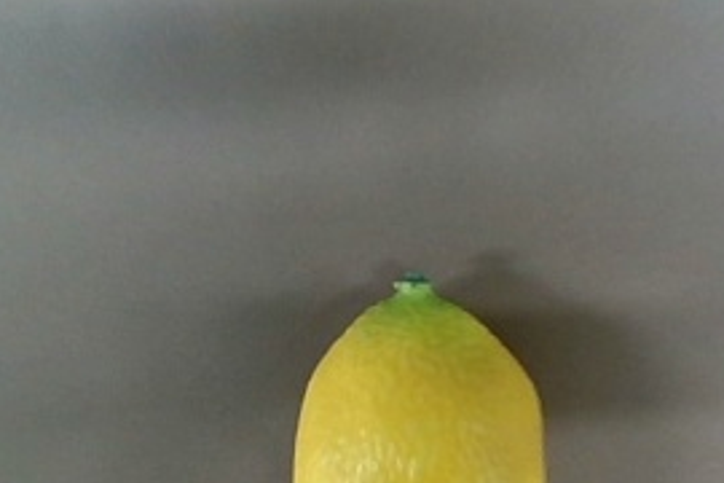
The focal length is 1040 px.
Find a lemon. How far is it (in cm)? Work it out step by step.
Location: (422, 436)
Edge pixels: (295, 475), (542, 466)
Size in pixels = sqrt((542 - 295)**2 + (475 - 466)**2) = 247 px
True size ~ 5.6 cm
Distance = focal length * true size / size in pixels = 1040 * 5.6 / 247 = 23.6 cm
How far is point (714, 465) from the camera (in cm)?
28.2
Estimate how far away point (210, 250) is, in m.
0.284
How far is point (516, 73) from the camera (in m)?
0.266
